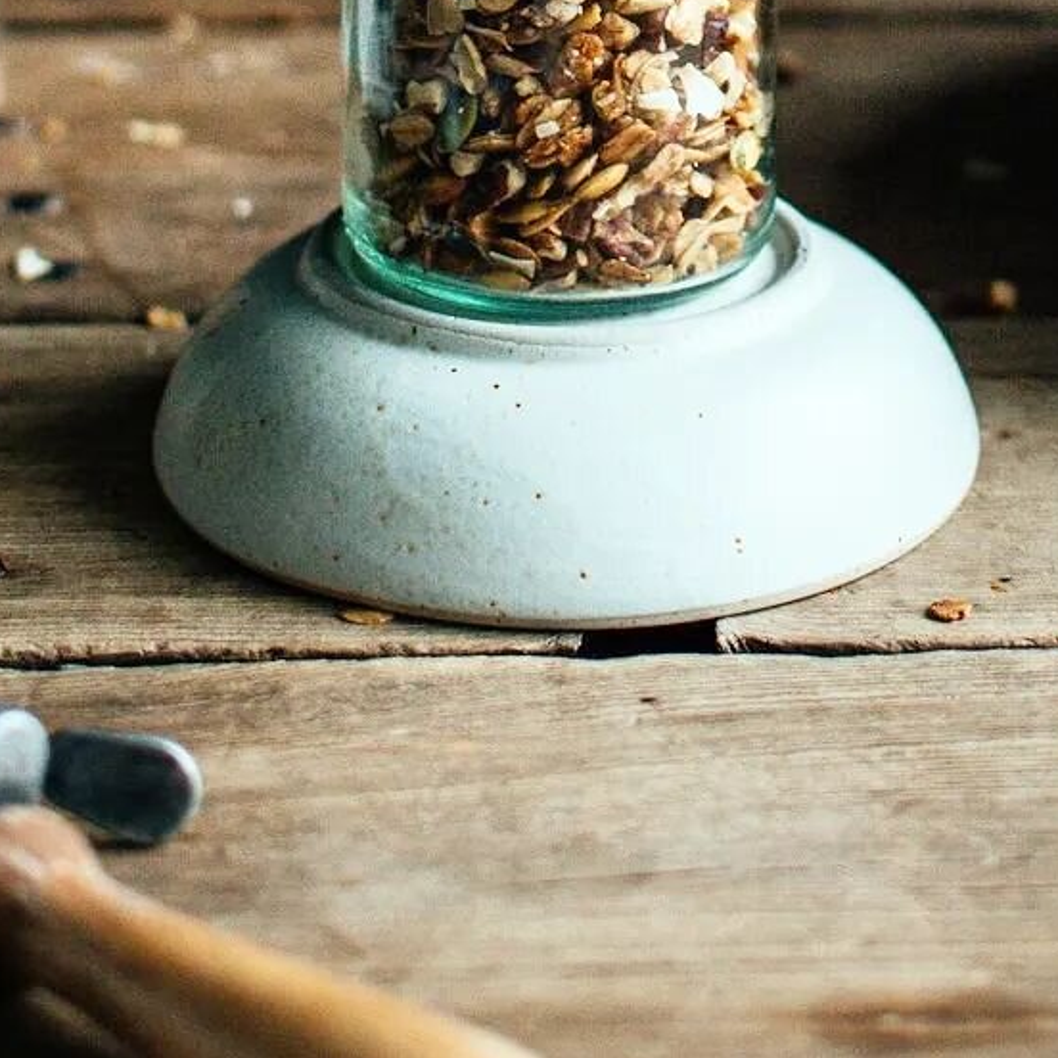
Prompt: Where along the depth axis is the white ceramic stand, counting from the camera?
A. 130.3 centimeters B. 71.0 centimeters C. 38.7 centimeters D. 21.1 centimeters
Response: B. 71.0 centimeters

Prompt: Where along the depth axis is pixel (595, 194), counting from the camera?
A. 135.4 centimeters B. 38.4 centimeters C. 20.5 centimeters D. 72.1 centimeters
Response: D. 72.1 centimeters

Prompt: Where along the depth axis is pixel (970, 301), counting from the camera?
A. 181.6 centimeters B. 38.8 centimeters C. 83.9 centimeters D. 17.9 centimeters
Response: C. 83.9 centimeters

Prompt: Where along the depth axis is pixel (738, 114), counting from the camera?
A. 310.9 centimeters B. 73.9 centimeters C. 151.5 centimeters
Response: B. 73.9 centimeters

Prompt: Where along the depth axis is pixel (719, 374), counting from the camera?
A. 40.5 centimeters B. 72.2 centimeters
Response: B. 72.2 centimeters

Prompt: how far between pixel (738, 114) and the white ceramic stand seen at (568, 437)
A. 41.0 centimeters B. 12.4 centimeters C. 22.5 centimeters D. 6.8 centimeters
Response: D. 6.8 centimeters

